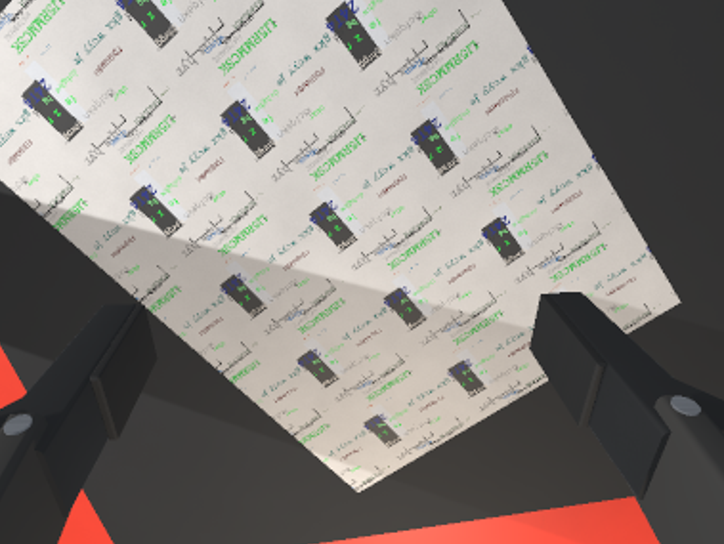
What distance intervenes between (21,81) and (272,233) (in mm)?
120

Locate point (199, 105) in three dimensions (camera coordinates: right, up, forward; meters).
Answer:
(-0.069, 0.070, 0.186)

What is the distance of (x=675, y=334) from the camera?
0.259 m

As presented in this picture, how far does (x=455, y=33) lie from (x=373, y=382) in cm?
17.6

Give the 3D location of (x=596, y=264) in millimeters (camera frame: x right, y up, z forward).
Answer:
(114, 4, 236)

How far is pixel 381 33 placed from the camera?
181mm

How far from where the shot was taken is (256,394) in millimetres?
255

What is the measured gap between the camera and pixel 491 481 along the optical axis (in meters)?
0.299

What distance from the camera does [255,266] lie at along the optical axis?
221 millimetres

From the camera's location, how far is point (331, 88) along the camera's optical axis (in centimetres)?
18.8

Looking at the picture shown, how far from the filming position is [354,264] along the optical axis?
0.225 metres

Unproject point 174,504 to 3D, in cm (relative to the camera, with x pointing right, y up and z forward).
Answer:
(-11.8, -14.4, 28.8)

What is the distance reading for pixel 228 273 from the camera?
0.221 meters

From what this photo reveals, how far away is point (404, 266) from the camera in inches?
8.96
